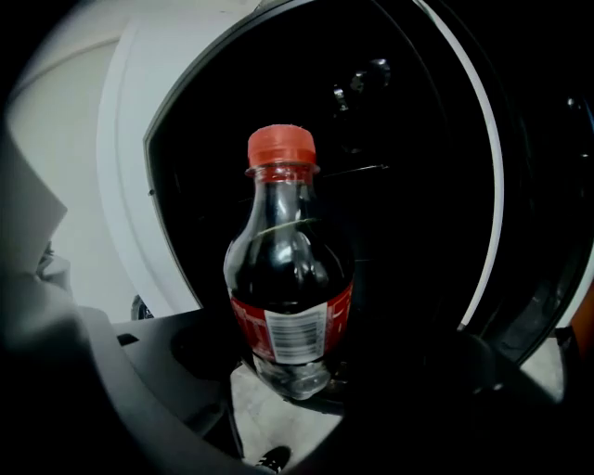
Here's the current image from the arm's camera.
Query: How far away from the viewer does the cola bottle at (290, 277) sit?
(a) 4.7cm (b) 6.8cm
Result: a
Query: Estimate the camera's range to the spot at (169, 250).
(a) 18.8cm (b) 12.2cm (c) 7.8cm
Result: a
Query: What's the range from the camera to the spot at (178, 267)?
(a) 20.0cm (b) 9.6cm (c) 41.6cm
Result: a
